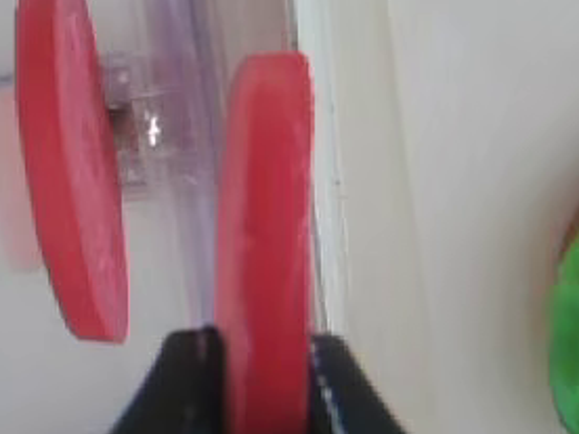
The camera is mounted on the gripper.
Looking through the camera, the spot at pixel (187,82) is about 255mm away.
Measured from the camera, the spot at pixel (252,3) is 251mm away.
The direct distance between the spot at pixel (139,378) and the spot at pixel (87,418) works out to 18mm.
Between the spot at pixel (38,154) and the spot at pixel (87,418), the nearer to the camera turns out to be the spot at pixel (38,154).
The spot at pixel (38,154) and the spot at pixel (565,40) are 146mm apart.
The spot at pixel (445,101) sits 264mm from the camera.
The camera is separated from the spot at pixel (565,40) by 261mm.
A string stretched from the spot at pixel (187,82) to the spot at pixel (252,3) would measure 26mm.
